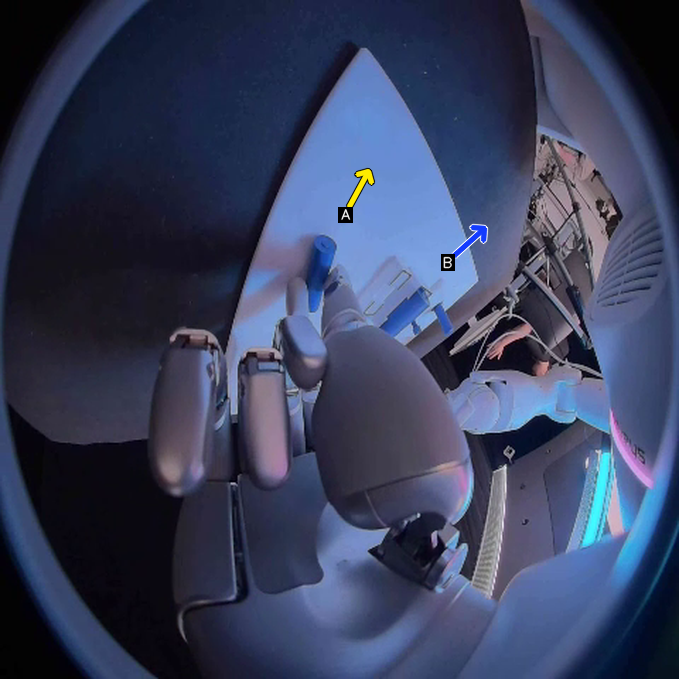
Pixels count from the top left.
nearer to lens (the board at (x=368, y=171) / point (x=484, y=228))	the board at (x=368, y=171)
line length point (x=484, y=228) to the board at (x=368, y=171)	20 cm
